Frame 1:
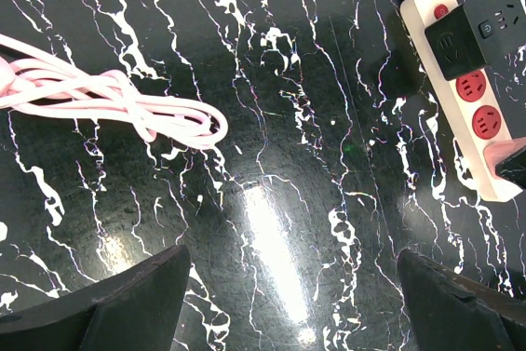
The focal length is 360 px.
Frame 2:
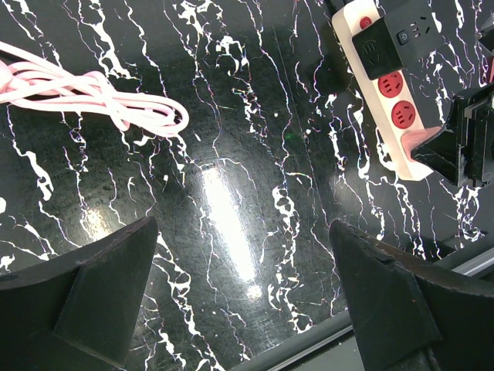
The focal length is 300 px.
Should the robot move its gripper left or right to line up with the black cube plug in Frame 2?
right

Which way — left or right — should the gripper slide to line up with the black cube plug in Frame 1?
right

